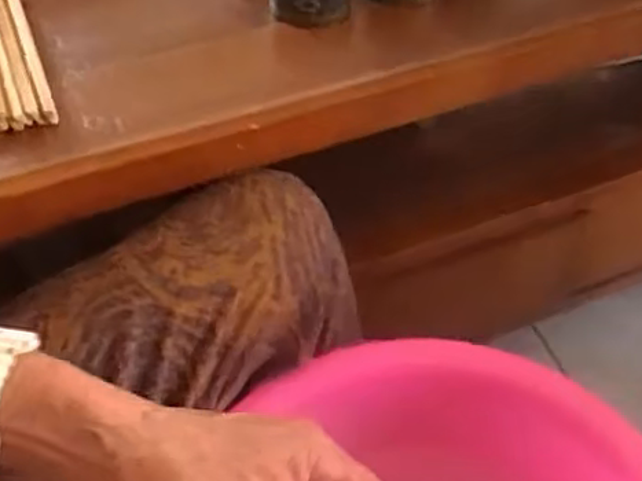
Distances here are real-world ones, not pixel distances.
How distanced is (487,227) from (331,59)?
0.250m

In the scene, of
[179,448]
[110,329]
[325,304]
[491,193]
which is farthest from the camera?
[491,193]

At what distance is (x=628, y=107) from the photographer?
782 millimetres

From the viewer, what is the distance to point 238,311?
1.498 feet

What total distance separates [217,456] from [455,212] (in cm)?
41.8

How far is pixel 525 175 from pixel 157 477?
1.609 ft

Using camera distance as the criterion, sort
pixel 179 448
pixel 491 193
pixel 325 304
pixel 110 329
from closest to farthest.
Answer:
pixel 179 448 < pixel 110 329 < pixel 325 304 < pixel 491 193

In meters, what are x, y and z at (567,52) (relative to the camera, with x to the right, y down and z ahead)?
(0.159, -0.121, 0.535)

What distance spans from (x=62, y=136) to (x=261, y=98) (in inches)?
4.38

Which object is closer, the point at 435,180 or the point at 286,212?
the point at 286,212

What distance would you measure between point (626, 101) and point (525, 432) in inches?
16.29

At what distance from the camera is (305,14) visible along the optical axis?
1.699ft

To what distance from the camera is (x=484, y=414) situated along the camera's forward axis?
0.511m

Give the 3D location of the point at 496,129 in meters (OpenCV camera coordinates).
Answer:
(0.166, -0.104, 0.783)

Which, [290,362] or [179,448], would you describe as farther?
[290,362]

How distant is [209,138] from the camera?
1.521 ft

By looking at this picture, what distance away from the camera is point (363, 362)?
0.520 meters

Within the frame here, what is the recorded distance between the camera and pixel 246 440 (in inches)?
12.62

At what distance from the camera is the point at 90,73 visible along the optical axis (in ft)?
1.607

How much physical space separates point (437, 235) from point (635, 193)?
201mm

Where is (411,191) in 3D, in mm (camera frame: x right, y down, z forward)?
(78, -41, 709)

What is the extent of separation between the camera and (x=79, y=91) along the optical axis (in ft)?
1.570

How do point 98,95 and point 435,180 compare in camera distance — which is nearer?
point 98,95
